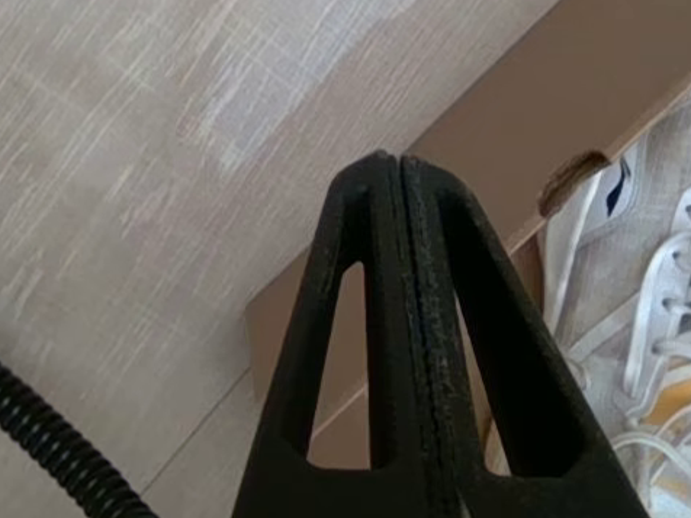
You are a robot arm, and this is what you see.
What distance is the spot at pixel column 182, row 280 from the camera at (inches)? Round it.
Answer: approximately 17 in
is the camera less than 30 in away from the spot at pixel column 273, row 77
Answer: yes
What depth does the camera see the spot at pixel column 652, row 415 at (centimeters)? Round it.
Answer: approximately 41 cm
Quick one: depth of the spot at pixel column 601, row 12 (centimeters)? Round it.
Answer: approximately 38 cm
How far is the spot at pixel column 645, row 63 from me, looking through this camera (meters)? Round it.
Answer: approximately 0.34 m
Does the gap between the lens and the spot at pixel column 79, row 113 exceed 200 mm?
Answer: yes
